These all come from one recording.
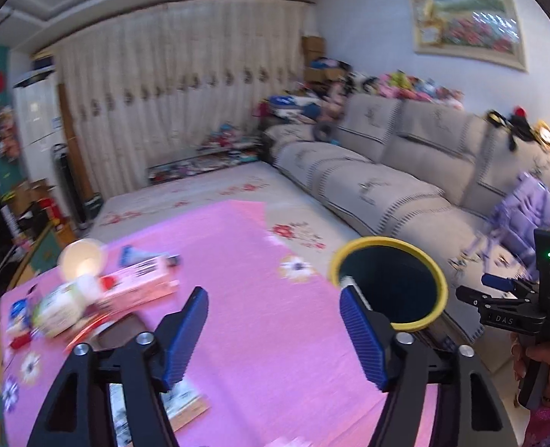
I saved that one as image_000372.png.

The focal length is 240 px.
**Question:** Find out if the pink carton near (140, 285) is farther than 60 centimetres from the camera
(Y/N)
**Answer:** N.

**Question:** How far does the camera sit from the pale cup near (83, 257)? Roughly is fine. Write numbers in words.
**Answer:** Twenty-seven centimetres.

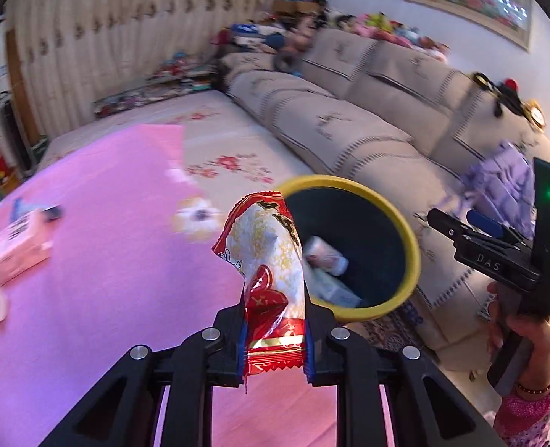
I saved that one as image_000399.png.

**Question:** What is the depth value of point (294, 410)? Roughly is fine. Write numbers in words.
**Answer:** Thirteen centimetres.

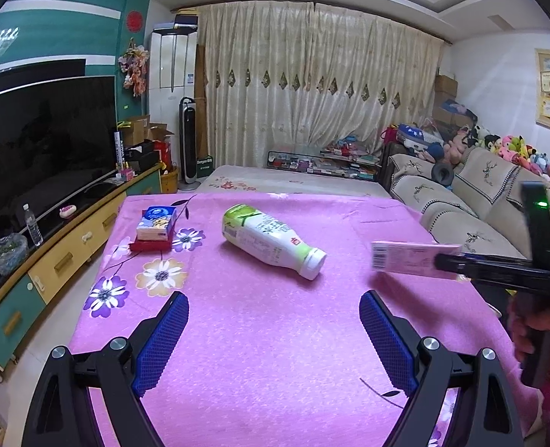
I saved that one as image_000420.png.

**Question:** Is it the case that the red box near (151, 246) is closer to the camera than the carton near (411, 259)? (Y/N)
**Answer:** N.

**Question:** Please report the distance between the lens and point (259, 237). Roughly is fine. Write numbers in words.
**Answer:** Twenty-nine centimetres.

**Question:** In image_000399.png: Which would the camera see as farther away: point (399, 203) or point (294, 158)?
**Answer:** Point (294, 158).

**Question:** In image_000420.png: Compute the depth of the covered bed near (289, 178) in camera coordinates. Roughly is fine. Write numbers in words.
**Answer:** Two hundred twenty-seven centimetres.

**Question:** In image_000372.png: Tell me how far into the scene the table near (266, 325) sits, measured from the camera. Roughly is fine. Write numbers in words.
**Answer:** Twenty-seven centimetres.

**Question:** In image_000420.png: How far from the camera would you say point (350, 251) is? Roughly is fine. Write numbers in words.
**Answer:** Thirty-five centimetres.

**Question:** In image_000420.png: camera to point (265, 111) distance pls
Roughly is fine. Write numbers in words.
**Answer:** Two hundred sixty-two centimetres.

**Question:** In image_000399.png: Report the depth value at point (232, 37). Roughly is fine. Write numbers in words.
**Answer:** One hundred sixty-six centimetres.

